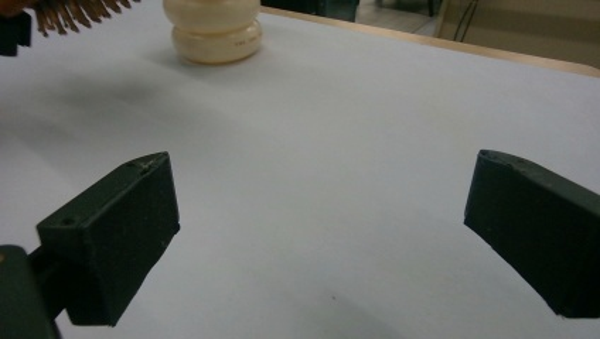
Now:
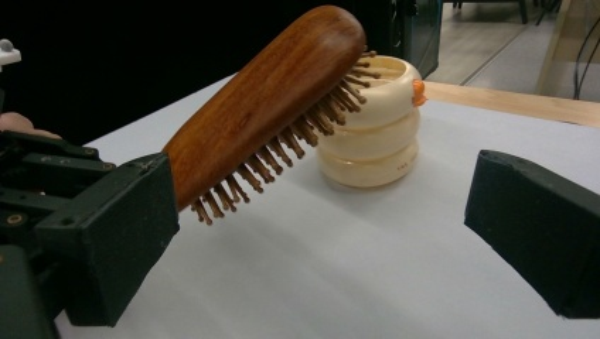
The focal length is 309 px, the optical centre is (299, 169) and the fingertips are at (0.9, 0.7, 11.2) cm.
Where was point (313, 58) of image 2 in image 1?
out of view
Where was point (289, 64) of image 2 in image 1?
out of view
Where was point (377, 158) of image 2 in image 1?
[218, 32]
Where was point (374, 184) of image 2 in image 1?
[218, 59]
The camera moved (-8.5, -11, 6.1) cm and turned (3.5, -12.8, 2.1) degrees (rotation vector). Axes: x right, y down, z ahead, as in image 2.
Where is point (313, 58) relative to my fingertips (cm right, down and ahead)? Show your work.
Match in image 1: out of view, so can't triangulate
Estimated depth ≈ 11.6 cm
Right of the camera = (x − centre x) × depth / focal length = (313 − 299) × 11.6 / 309 = 0.5 cm
Down from the camera = (y − centre y) × depth / focal length = (58 − 169) × 11.6 / 309 = -4.2 cm
Offset = (right, down, depth) − fingertips = (0.5, -4.2, 11.6) − (0.9, 0.7, 11.2) = (-0.4, -4.9, 0.4) cm
Between the fingers? no
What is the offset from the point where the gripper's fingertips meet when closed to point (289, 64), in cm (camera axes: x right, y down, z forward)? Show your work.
Match in image 1: out of view, so can't triangulate
Estimated depth ≈ 12.1 cm
Right of the camera = (x − centre x) × depth / focal length = (289 − 299) × 12.1 / 309 = -0.4 cm
Down from the camera = (y − centre y) × depth / focal length = (64 − 169) × 12.1 / 309 = -4.1 cm
Offset = (right, down, depth) − fingertips = (-0.4, -4.1, 12.1) − (0.9, 0.7, 11.2) = (-1.3, -4.8, 0.9) cm
Between the fingers? no
